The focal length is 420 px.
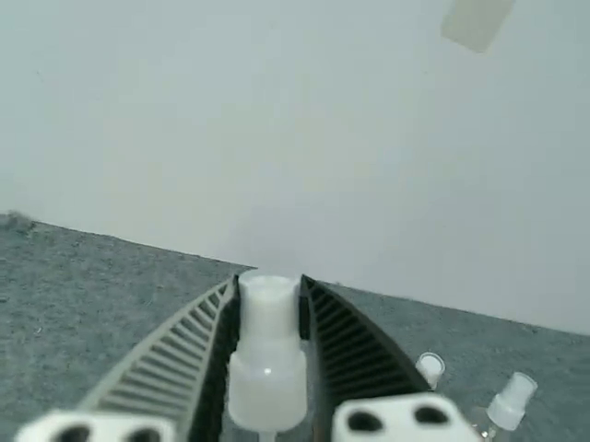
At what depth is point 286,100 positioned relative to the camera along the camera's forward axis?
0.466m

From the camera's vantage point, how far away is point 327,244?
58.4 centimetres

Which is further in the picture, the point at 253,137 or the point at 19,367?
the point at 253,137

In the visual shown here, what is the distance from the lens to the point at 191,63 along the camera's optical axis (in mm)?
437

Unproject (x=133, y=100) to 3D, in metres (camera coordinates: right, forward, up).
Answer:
(-0.175, 0.455, 0.135)

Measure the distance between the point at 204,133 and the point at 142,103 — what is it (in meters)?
0.072

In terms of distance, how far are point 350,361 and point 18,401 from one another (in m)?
0.357

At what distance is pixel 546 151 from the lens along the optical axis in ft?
1.724

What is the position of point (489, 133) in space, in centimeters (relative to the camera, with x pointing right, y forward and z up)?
(23.7, 50.7, 11.1)

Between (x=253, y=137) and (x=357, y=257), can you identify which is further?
(x=357, y=257)

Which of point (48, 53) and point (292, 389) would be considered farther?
point (48, 53)

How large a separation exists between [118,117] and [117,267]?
0.176 m

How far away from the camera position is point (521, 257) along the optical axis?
0.623m

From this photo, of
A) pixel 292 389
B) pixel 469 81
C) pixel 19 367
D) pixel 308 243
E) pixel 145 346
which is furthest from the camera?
pixel 308 243

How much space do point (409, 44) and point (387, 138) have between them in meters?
0.105

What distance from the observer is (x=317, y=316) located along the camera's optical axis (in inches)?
4.45

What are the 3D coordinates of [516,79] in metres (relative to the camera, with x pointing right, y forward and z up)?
(0.252, 0.473, 0.164)

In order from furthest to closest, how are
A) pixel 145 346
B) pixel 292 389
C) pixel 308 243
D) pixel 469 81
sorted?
pixel 308 243
pixel 469 81
pixel 292 389
pixel 145 346

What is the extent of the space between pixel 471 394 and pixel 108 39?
57.5 cm

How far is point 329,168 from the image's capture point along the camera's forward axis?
518mm

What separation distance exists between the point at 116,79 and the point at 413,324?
0.489 m

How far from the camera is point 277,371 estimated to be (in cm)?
14.0

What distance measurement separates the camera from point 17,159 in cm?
48.4
